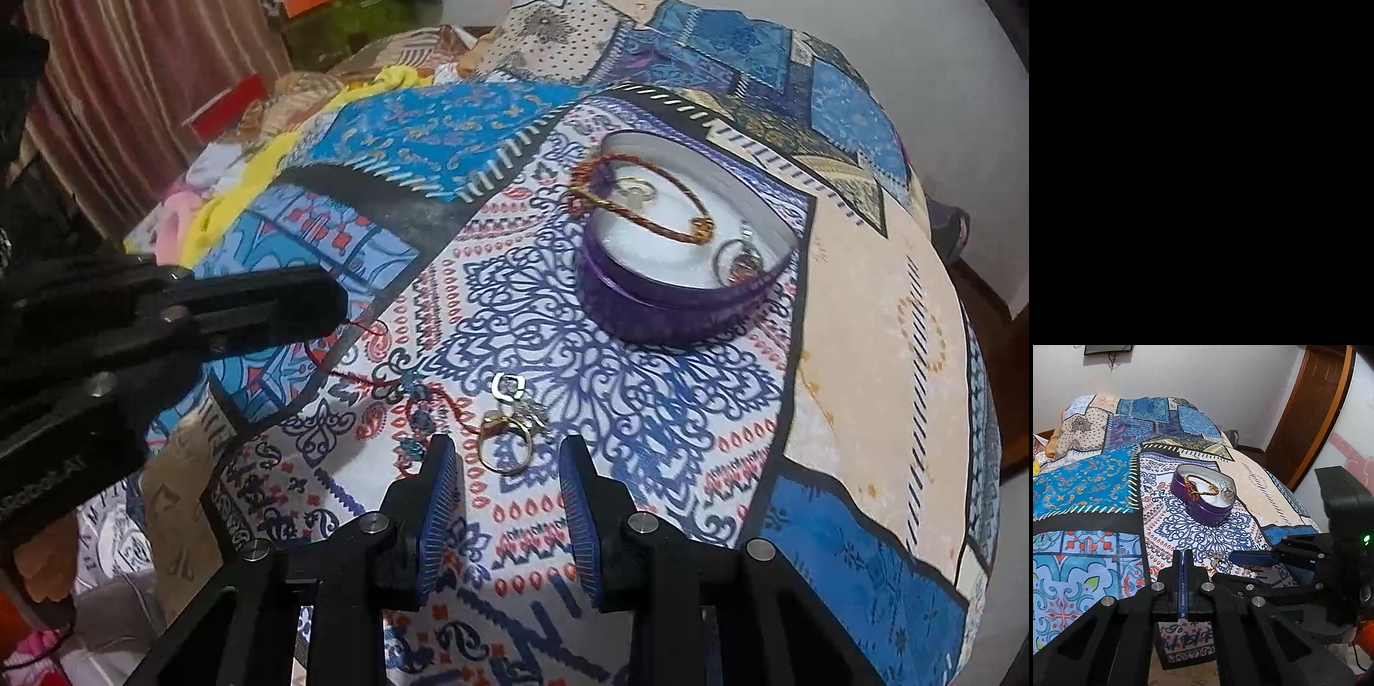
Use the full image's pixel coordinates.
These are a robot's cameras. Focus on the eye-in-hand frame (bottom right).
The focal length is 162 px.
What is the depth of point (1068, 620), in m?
0.101
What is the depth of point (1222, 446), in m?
0.429
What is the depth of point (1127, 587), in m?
0.144
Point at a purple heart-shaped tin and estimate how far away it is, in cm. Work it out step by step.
Location: (1204, 495)
Edges: (1171, 481), (1232, 508)
Size in the image = sqrt((1232 - 1171)^2 + (508 - 481)^2) = 67 px
True size: about 9.2 cm
Depth = focal length * true size / size in the image = 162 * 9.2 / 67 = 22.2 cm
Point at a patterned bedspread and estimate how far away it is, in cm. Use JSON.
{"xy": [1083, 492], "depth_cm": 20.7}
